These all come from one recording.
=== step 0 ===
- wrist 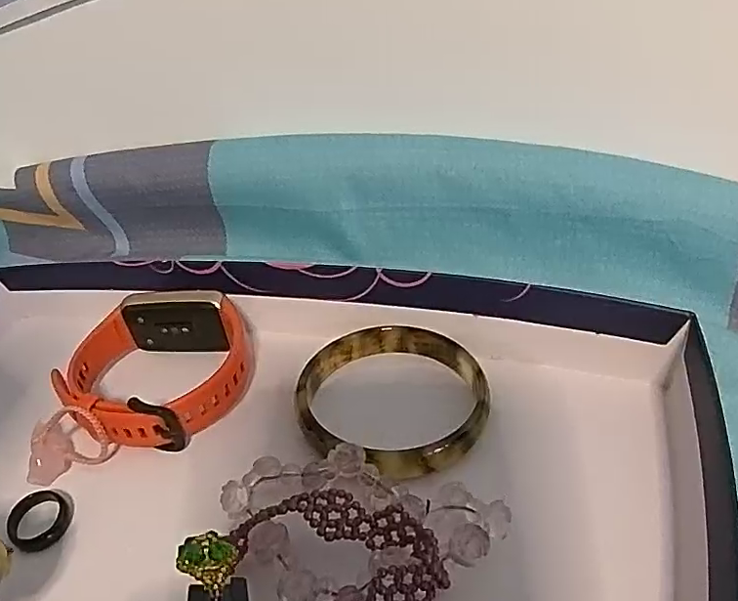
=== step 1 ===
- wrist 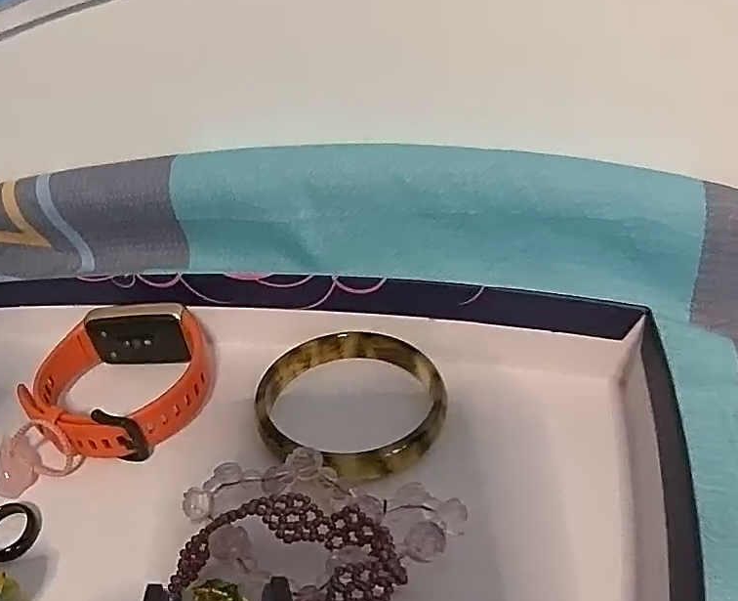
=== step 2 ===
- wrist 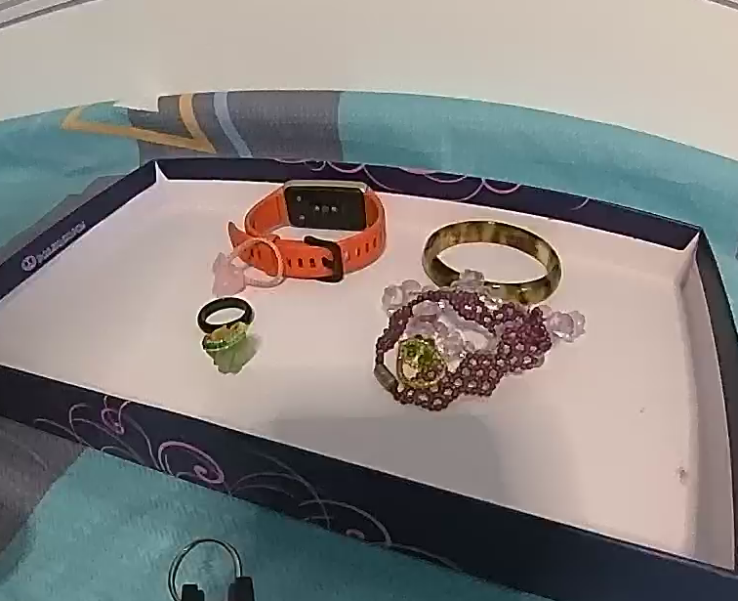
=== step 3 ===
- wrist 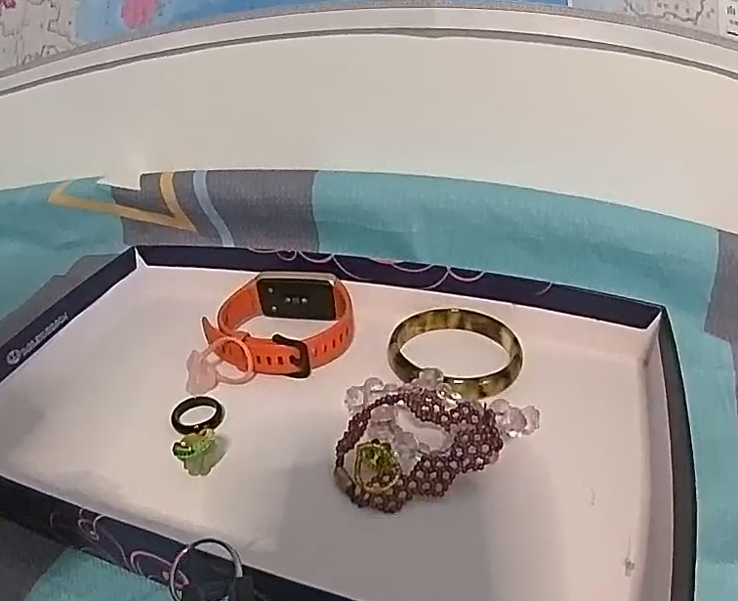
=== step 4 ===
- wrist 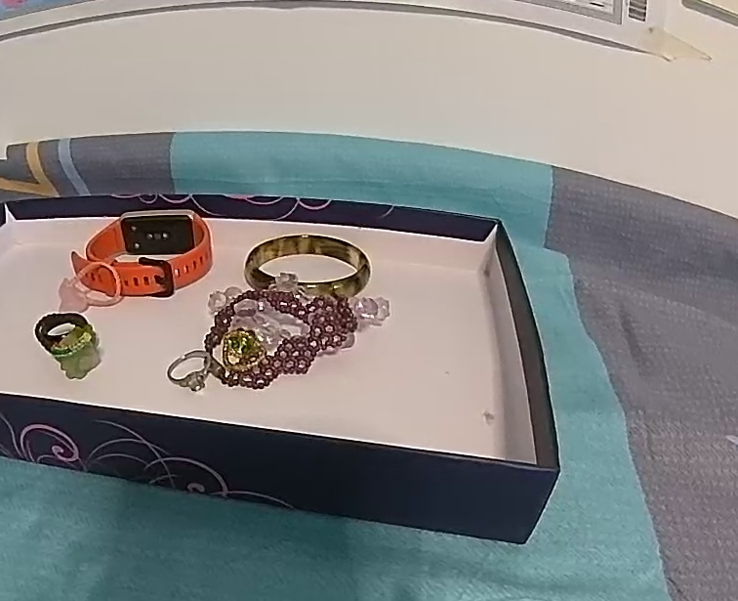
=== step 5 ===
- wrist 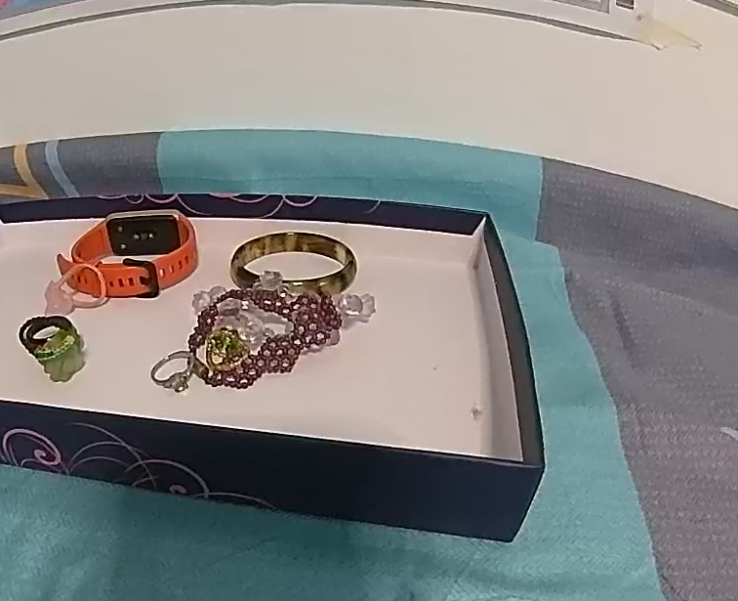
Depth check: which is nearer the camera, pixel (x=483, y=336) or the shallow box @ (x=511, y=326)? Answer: shallow box @ (x=511, y=326)
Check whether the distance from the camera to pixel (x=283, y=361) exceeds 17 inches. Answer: No.
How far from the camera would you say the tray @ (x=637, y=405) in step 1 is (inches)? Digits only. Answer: 7.0
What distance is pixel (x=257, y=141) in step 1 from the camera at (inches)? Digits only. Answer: 11.5
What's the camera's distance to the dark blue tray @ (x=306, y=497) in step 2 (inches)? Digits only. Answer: 5.9
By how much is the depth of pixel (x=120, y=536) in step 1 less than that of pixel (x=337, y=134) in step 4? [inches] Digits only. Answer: 9.7
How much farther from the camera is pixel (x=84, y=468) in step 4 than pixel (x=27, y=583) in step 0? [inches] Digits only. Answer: 1.4
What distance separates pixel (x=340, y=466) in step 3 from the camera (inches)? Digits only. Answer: 8.4
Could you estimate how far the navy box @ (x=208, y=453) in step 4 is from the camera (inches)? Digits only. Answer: 6.4
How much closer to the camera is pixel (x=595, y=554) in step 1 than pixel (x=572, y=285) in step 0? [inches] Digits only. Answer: 4.7
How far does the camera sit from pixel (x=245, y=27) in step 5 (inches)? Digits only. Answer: 14.5
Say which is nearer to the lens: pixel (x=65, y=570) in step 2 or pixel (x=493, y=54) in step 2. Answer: pixel (x=65, y=570) in step 2
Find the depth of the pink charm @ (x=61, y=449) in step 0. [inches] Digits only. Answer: 7.0
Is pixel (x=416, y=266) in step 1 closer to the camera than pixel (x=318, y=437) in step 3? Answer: No.
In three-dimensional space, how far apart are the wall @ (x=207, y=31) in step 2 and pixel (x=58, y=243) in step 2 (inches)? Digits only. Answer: 8.3
